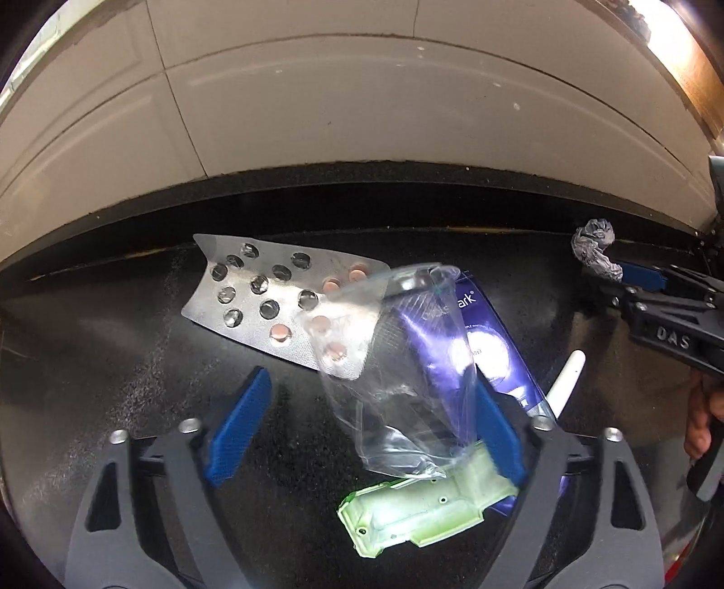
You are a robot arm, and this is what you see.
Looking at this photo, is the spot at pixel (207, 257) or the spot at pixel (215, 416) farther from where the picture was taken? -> spot at pixel (207, 257)
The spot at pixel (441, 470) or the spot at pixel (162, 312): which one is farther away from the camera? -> spot at pixel (162, 312)
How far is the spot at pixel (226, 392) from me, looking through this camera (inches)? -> 5.2
